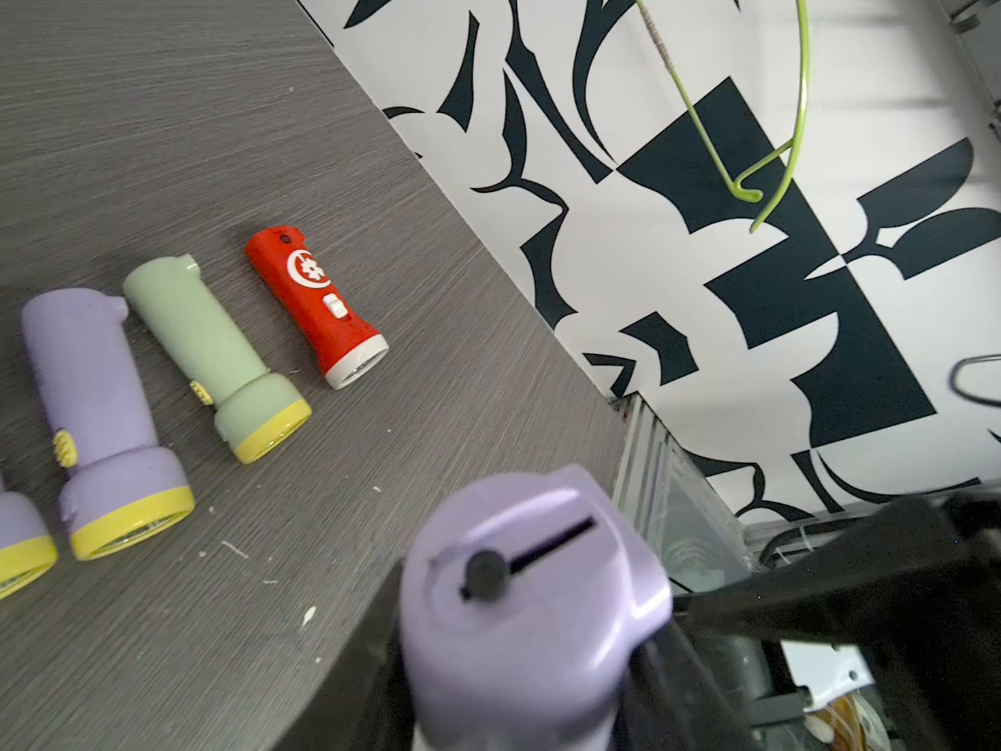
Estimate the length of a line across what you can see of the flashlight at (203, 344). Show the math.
True size ≈ 12.3 cm
Edges: (141, 265), (281, 441)
Size in the image = √((281 - 141)² + (441 - 265)²) = 225 px
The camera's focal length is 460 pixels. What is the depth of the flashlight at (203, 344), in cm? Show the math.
Depth = focal length × true size / size in the image = 460 × 12.3 / 225 = 25.1 cm
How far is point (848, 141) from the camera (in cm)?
43.2
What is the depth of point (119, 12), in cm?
35.1
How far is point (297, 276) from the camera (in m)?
0.323
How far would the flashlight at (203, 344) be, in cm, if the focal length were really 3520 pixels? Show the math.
Depth = focal length × true size / size in the image = 3520 × 12.3 / 225 = 192.4 cm
